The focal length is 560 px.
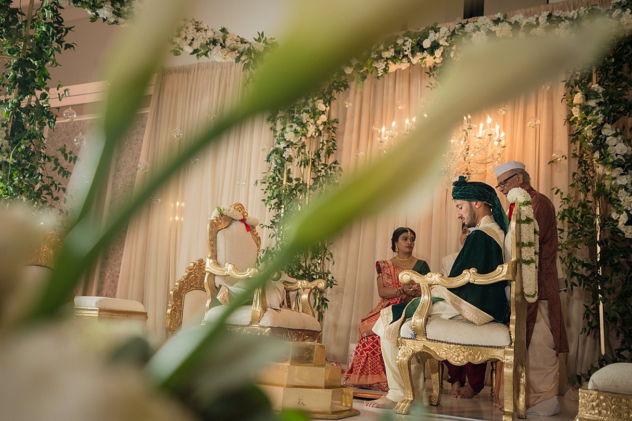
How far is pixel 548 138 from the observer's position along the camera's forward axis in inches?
234

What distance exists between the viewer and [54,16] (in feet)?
16.1

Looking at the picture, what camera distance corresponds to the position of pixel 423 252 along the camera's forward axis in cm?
628

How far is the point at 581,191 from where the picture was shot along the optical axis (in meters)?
5.23

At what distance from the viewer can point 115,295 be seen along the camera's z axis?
25.4 feet

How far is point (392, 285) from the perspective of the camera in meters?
5.54

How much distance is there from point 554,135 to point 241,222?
3.59 metres

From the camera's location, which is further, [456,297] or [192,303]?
[192,303]

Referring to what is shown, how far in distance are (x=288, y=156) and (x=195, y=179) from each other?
2.14 metres

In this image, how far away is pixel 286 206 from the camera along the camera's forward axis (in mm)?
5633

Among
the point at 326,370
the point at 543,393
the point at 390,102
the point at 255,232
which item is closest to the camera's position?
the point at 326,370

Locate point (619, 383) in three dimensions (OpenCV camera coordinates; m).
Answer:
(1.38, 0.78, 2.54)

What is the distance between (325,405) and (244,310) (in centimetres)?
115

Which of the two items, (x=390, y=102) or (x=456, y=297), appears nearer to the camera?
(x=456, y=297)

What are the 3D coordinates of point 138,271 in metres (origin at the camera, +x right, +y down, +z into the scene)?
(-2.39, 0.82, 7.54)

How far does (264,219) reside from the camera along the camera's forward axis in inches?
279

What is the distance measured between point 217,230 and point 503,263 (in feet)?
6.89

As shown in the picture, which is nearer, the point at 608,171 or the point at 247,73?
the point at 608,171

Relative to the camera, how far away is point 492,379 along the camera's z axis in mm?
5430

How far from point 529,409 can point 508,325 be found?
0.91 meters

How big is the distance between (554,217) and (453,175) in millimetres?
1654

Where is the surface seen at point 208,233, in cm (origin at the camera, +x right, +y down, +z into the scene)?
(-81, 18, 421)

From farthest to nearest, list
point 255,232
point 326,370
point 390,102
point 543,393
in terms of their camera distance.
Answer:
point 390,102 > point 255,232 > point 543,393 > point 326,370
